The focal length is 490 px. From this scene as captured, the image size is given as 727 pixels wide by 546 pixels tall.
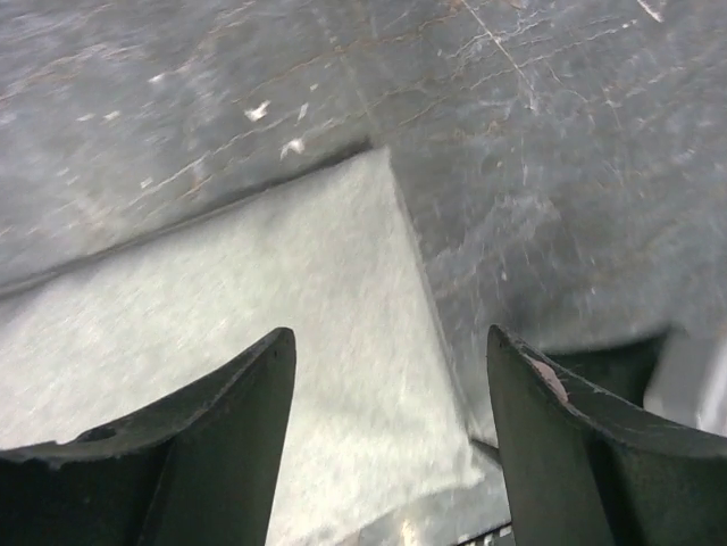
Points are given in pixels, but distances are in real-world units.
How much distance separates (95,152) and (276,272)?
4.03 inches

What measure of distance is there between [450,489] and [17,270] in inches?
12.33

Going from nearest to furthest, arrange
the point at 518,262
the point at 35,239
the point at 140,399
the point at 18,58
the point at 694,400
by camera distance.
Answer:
the point at 694,400 → the point at 18,58 → the point at 35,239 → the point at 140,399 → the point at 518,262

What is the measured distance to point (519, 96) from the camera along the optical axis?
283 mm

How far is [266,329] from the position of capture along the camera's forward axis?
0.286 metres

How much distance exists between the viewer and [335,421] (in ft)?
1.051

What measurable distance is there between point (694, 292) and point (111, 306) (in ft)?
1.371

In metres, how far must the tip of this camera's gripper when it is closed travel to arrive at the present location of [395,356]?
0.171

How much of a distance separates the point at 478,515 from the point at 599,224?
0.815ft

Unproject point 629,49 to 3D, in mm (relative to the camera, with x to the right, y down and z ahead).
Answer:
(166, -139, 294)

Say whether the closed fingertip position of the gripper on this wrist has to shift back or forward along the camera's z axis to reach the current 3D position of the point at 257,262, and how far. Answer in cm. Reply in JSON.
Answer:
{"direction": "forward", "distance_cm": 12.2}

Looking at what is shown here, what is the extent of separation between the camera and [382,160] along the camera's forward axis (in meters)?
0.273

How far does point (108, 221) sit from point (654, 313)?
384 millimetres

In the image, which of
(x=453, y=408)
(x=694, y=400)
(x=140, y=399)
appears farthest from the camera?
(x=453, y=408)

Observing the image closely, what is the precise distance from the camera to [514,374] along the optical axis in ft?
0.366

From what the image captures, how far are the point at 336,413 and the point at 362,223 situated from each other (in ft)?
0.412

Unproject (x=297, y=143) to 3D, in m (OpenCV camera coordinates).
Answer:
(-0.034, -0.067, 0.257)

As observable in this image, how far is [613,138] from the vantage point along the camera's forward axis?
0.312 metres

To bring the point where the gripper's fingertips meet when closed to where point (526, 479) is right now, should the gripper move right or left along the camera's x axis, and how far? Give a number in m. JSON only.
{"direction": "right", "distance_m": 0.027}

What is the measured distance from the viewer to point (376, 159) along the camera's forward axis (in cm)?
27.2

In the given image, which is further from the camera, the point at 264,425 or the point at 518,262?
the point at 518,262

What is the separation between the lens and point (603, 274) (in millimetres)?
347

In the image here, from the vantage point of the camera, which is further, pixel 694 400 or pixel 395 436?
pixel 395 436

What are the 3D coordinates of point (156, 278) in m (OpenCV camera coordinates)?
(-0.106, 0.003, 0.260)

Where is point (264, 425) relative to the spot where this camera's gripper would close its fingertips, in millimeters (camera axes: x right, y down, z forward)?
(-30, 16, -35)

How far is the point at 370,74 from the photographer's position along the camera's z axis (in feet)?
0.841

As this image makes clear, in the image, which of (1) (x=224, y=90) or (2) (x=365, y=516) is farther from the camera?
(2) (x=365, y=516)
